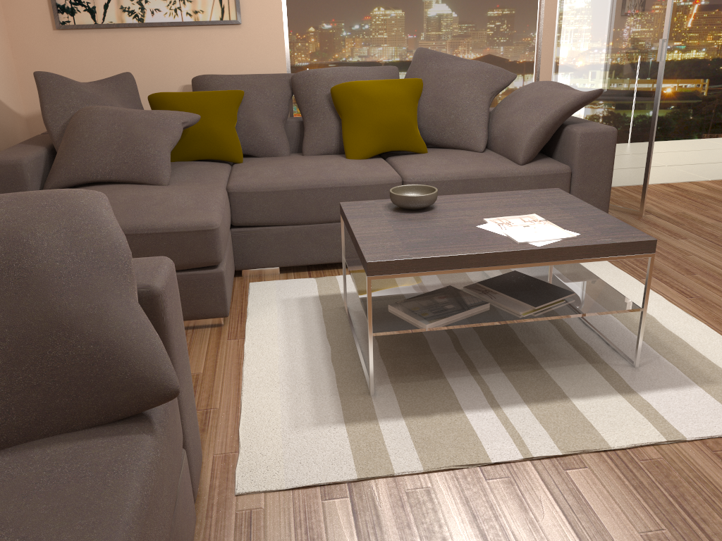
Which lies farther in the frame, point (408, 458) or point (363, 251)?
point (363, 251)

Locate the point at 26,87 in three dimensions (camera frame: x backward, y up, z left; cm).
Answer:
(-444, 130, 238)

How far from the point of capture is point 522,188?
368 cm

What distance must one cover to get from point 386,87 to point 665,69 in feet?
20.1

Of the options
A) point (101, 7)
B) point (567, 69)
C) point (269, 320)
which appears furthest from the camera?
point (567, 69)

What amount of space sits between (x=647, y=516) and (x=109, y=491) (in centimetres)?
147

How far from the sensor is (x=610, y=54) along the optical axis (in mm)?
4509

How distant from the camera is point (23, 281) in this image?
131cm

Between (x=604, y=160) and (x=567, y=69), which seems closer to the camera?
(x=604, y=160)

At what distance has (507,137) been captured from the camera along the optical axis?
383 centimetres

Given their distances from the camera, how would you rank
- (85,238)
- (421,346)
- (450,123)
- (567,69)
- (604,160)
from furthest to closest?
(567,69), (450,123), (604,160), (421,346), (85,238)

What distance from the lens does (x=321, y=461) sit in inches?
80.9

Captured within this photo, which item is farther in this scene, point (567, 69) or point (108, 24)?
point (567, 69)

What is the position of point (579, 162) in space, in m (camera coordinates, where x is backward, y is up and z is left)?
(-3.69, 0.64, -1.29)

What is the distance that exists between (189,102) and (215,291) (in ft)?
5.40

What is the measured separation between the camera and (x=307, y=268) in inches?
148

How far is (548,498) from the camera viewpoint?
188 centimetres

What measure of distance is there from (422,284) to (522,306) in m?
0.47

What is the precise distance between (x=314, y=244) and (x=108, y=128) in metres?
1.29

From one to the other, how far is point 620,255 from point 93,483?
6.41ft

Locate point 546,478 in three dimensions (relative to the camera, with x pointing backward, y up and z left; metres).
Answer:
(-1.96, -0.65, -0.58)

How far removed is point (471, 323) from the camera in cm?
239

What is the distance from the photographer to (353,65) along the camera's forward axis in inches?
187
